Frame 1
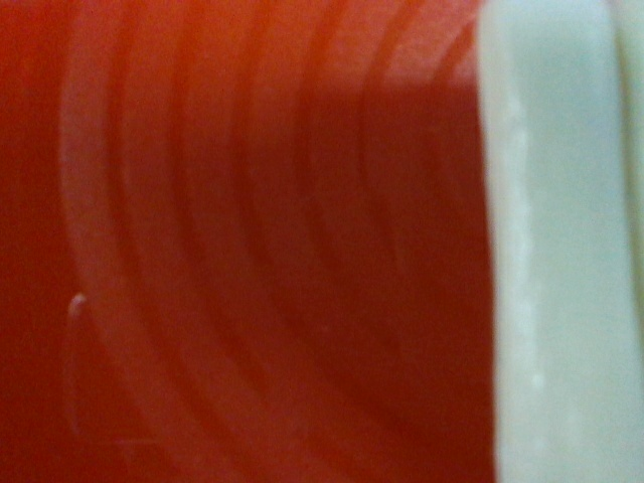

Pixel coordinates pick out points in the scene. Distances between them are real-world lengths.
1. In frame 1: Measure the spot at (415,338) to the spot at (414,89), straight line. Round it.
Between the spot at (415,338) and the spot at (414,89), the distance is 0.03 m.
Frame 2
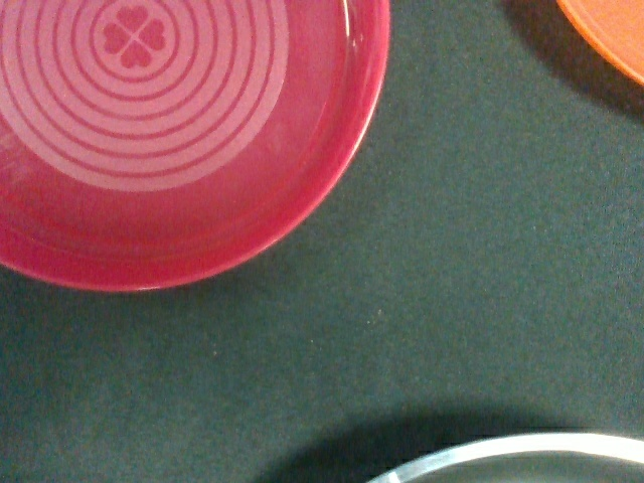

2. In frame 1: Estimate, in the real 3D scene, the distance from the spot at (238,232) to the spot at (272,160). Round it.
The distance separating the spot at (238,232) and the spot at (272,160) is roughly 0.01 m.
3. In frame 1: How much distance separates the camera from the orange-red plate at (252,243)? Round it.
Relative to the camera, the orange-red plate at (252,243) sits at a depth of 0.07 m.
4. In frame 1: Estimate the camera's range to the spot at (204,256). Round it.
The estimated depth of the spot at (204,256) from the camera is 0.07 m.
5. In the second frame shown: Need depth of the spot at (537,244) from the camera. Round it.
The camera is separated from the spot at (537,244) by 0.23 m.
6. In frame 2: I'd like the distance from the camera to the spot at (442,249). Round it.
From the lens, the spot at (442,249) is about 0.23 m away.
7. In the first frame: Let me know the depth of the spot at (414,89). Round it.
The image puts the spot at (414,89) at a depth of 0.07 m.
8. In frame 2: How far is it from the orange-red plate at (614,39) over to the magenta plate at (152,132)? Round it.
Going straight from the orange-red plate at (614,39) to the magenta plate at (152,132) covers 0.17 m.
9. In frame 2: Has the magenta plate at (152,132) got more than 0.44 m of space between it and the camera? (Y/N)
N.
